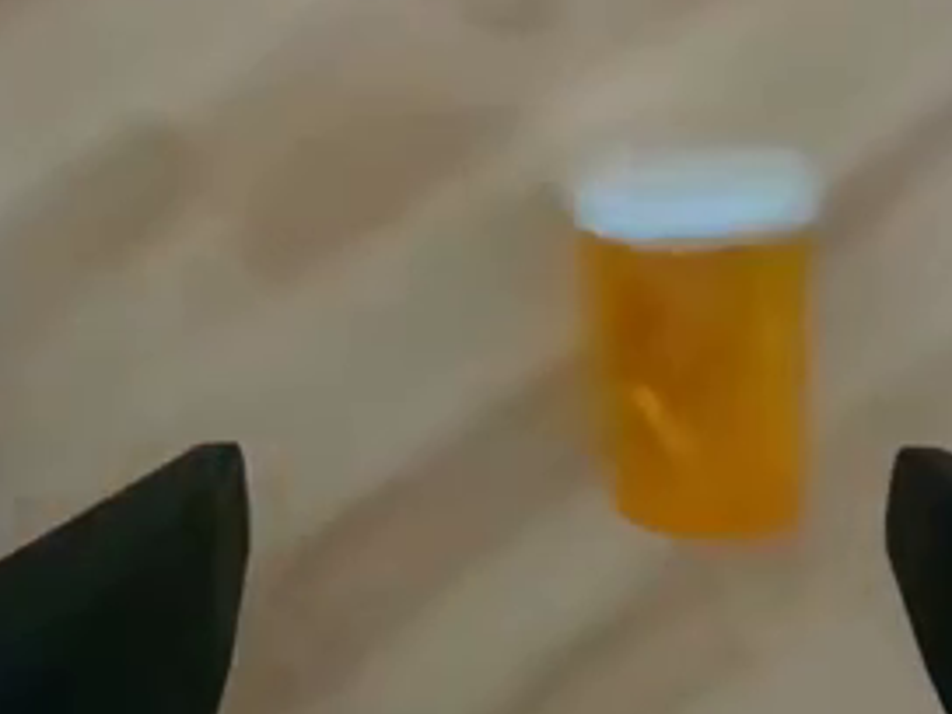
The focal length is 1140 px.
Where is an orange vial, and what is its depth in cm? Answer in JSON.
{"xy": [694, 341], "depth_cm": 22.7}
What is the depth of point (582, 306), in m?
0.235
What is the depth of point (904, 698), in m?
0.282
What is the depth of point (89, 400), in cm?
22.1
